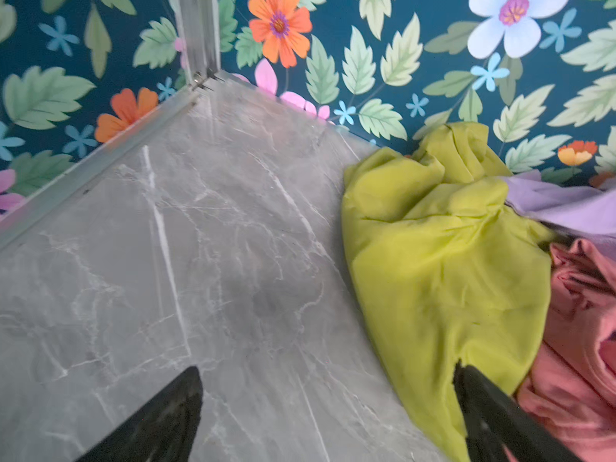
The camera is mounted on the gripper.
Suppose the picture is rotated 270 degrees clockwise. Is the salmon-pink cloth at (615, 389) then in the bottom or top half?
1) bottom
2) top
2) top
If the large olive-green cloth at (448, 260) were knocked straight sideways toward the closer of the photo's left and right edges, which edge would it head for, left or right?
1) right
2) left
1) right
